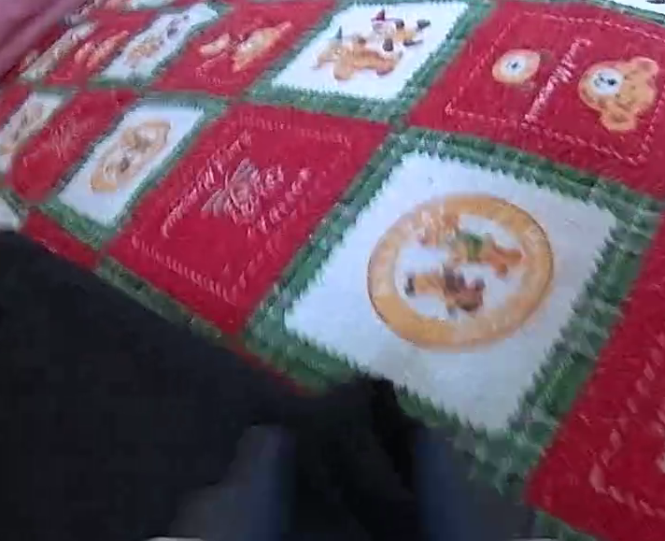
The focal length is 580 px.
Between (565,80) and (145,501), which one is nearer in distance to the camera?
(145,501)

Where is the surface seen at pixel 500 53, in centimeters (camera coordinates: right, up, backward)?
(6.5, 8.6, -20.9)

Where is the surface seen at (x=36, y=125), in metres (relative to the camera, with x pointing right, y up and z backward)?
(-0.223, 0.111, -0.385)

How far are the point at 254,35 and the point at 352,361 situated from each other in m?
0.226

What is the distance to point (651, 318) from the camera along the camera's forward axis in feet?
0.428

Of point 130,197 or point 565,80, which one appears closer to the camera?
point 565,80

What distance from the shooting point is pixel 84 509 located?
14.9 centimetres

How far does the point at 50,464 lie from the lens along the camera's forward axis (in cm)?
16.2

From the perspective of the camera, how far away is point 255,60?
11.24 inches

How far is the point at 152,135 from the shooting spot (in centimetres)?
28.2

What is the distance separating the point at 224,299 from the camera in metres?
0.189

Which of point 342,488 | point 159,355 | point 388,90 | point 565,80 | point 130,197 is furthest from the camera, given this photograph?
point 130,197

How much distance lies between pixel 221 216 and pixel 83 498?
114 mm

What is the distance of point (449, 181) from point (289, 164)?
0.217 ft

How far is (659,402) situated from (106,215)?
0.238m

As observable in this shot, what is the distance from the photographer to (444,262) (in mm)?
162

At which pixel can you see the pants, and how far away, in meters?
(60, 380), 0.180 meters

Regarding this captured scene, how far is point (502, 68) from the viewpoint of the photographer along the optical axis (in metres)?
0.203
